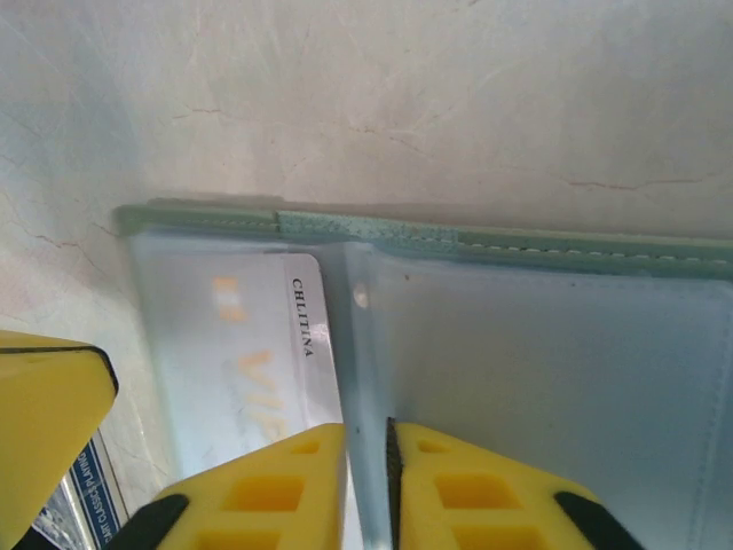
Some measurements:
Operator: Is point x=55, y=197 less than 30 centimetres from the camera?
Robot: Yes.
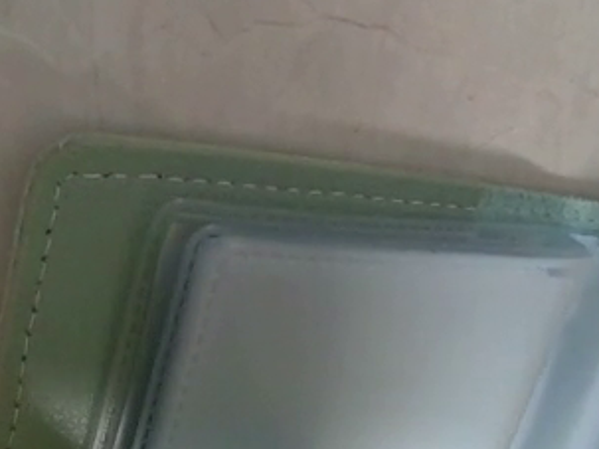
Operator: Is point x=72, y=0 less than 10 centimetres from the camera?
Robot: Yes.
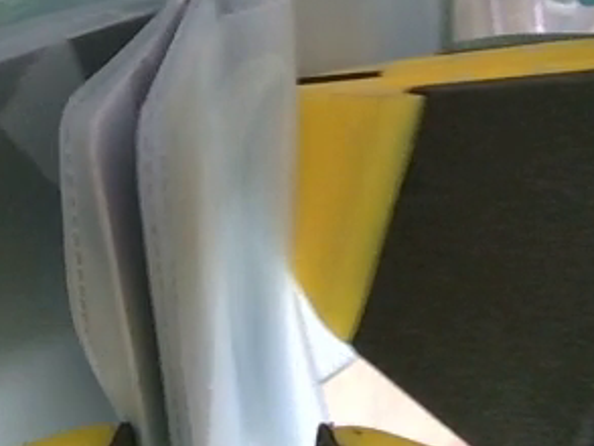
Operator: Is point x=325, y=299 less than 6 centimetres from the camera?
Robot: No.
